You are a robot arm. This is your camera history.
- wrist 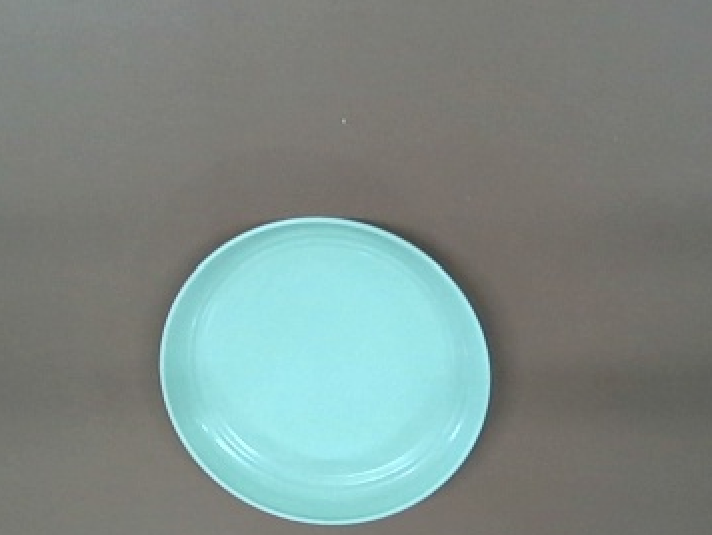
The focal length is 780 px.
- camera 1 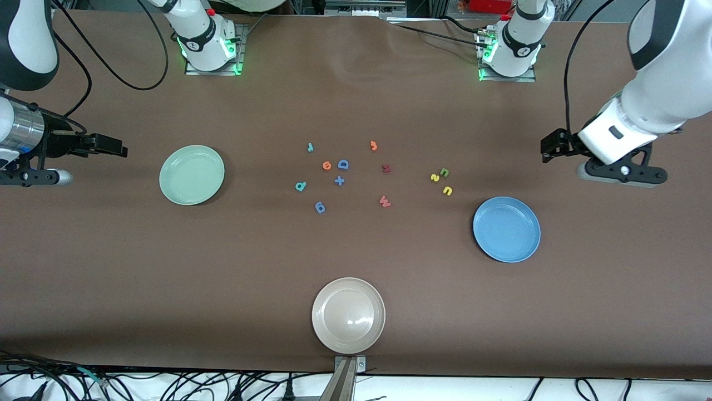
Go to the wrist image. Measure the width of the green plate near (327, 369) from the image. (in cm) 19.8 centimetres
